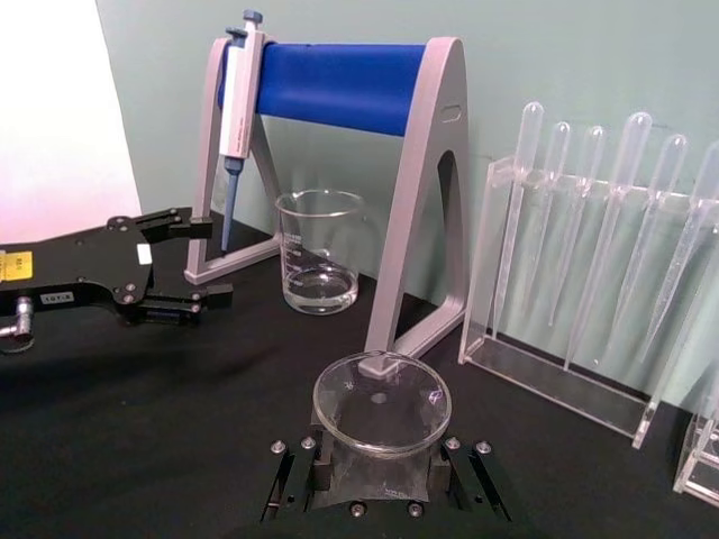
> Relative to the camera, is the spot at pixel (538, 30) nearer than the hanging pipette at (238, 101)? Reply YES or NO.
YES
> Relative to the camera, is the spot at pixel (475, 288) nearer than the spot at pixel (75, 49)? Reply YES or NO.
YES
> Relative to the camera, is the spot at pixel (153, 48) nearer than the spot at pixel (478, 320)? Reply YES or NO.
NO
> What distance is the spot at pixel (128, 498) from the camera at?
About 28.2 centimetres
